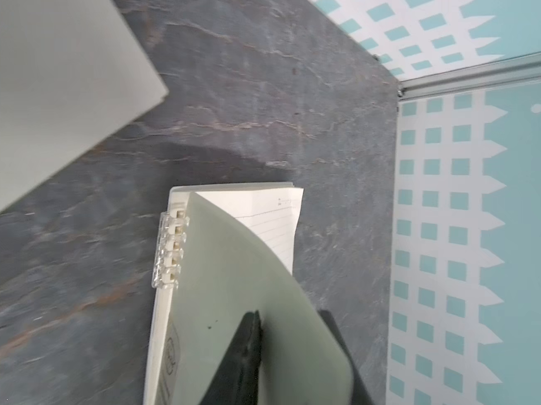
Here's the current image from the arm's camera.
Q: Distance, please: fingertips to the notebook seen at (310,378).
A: Estimated at 2.9 centimetres.
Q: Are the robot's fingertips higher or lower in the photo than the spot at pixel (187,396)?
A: In the photo, the robot's fingertips appear higher than the spot at pixel (187,396).
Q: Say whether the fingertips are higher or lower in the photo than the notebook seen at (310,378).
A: The fingertips are higher in the photo.
